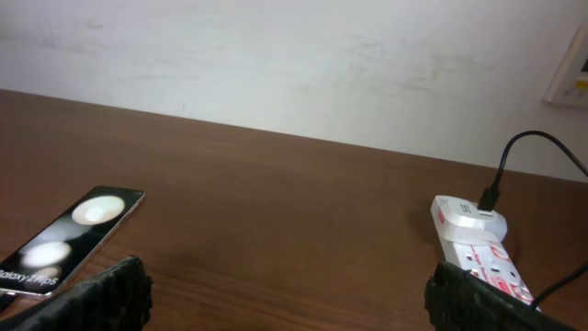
Give the depth of pixel (104, 284) relative to the camera. [mm] Return JSON. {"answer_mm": 75}
How far off is pixel (351, 244) from whoever took this picture, in mm? Return JSON. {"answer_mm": 363}
Depth check: which is nearer the camera, pixel (136, 229) or pixel (352, 59)? Return JSON. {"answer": "pixel (136, 229)"}
Work out how far pixel (554, 106) is from the camera's viewpoint. [mm] Return JSON. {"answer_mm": 523}
Which is farther away in this picture, pixel (319, 285) or pixel (195, 315)? Return JSON. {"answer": "pixel (319, 285)"}
Tell me the distance between pixel (104, 284) and pixel (351, 244). [mm] Return JSON. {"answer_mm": 320}
